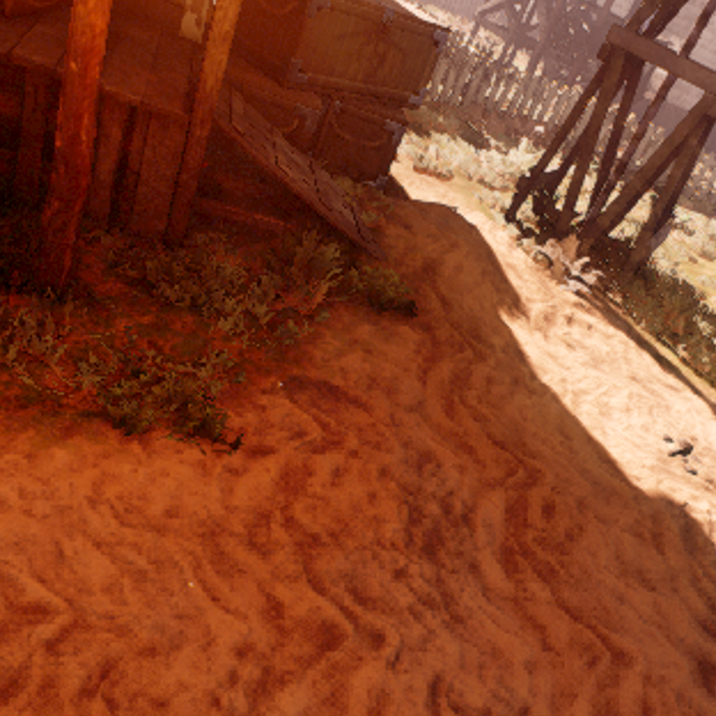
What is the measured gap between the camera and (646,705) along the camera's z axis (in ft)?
11.2

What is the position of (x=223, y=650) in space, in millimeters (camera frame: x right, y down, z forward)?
(-533, 1182, 2916)

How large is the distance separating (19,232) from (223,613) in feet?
10.3

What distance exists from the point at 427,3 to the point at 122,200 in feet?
89.8

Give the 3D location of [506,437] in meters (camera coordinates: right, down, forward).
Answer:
(1.05, 0.57, 5.06)

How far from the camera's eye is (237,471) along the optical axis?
3.85 m

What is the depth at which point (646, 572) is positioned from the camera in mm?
4317

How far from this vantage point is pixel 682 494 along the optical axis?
207 inches

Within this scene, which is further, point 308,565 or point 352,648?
point 308,565

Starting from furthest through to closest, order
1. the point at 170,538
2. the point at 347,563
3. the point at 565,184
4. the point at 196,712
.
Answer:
the point at 565,184, the point at 347,563, the point at 170,538, the point at 196,712

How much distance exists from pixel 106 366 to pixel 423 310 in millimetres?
2666

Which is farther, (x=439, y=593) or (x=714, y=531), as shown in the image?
(x=714, y=531)

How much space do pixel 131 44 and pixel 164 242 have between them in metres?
1.49

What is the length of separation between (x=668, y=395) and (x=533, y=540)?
316 cm

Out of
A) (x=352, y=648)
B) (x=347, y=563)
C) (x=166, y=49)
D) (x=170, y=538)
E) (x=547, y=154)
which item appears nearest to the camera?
(x=352, y=648)

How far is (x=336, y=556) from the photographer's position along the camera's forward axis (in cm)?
357

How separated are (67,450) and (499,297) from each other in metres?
4.26

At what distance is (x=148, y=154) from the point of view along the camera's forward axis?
515 cm

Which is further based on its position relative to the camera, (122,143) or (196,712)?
(122,143)

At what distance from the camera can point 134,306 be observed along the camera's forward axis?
4.78 m

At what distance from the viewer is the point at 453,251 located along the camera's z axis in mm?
6816

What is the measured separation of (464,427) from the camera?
494 centimetres

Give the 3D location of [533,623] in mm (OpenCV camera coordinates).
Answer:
(913, 1377, 3647)
